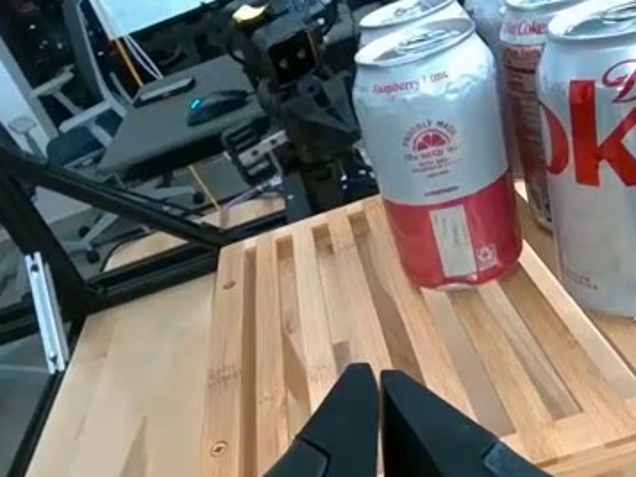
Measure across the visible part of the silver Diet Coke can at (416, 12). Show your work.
Actual size ≈ 5.3 cm
Opposite edges: (359, 28), (457, 2)
Size in pixels = √((457 − 359)² + (28 − 2)²) = 101 px
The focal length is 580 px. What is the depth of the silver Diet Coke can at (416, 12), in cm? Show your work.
Depth = focal length × actual size / size in pixels = 580 × 5.3 / 101 = 30.4 cm
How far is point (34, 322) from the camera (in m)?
0.784
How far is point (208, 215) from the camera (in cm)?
92.6
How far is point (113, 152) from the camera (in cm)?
117.0
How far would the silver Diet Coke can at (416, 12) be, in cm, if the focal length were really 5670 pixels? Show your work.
Depth = focal length × actual size / size in pixels = 5670 × 5.3 / 101 = 297.5 cm
